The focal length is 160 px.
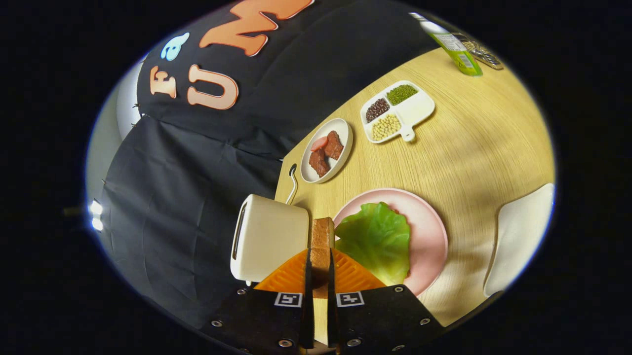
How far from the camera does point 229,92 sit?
531mm

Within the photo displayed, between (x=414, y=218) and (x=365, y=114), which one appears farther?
(x=365, y=114)

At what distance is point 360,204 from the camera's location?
24.6cm

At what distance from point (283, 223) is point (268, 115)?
623mm

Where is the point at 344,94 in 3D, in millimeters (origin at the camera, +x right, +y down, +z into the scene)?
(91, -385, 517)

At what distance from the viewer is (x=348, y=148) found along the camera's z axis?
335 mm

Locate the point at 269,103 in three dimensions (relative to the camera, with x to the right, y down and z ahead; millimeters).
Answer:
(-224, -407, 607)

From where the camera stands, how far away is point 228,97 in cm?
56.0

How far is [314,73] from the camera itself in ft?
1.449

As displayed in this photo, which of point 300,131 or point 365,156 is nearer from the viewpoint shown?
point 365,156

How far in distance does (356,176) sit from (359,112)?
0.716 ft

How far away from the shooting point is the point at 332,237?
0.159 meters

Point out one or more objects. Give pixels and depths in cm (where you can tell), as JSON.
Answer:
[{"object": "leafy greens", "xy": [376, 239], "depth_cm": 18.9}, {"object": "cream toaster", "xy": [268, 236], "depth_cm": 28.8}, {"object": "divided white tray", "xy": [417, 111], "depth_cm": 21.3}, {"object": "pink plate", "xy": [429, 231], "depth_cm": 14.7}, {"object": "small oval dish", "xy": [344, 147], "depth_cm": 32.5}, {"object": "green bottle", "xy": [456, 52]}]

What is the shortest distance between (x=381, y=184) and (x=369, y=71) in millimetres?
457

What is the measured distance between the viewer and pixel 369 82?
436 mm

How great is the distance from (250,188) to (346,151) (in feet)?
2.568

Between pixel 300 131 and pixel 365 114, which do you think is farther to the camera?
pixel 300 131

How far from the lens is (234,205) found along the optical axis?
865mm
